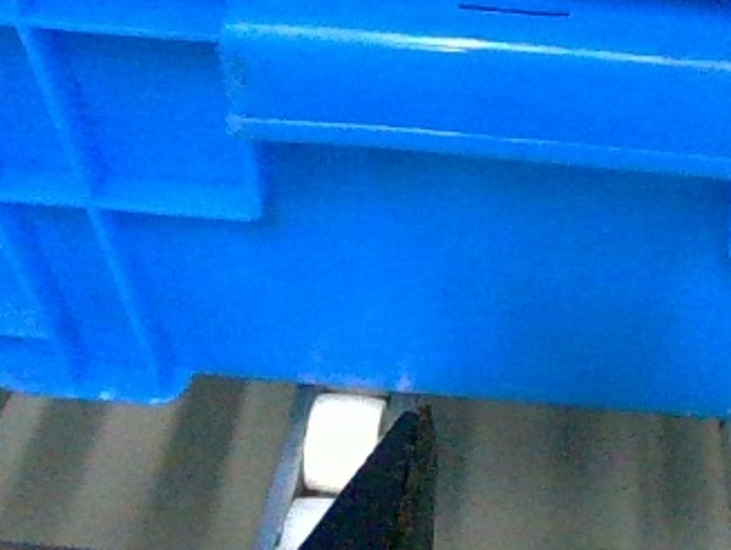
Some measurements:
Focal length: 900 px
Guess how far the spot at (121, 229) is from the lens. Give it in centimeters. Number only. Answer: 22.3
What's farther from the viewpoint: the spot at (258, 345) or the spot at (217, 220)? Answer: spot at (258, 345)
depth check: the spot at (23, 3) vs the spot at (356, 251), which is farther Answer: spot at (356, 251)
